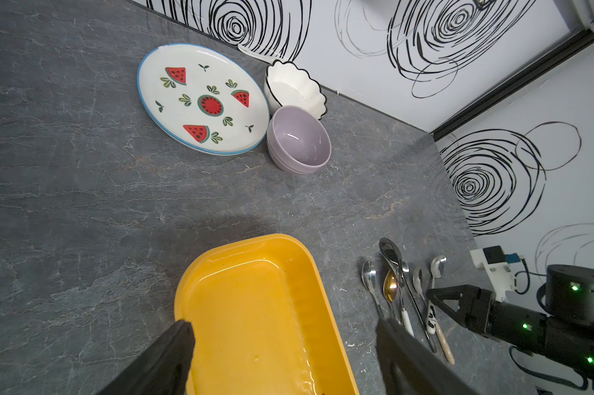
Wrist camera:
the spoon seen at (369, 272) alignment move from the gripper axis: 0.154 m right, 0.200 m down
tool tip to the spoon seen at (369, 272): 0.351 m
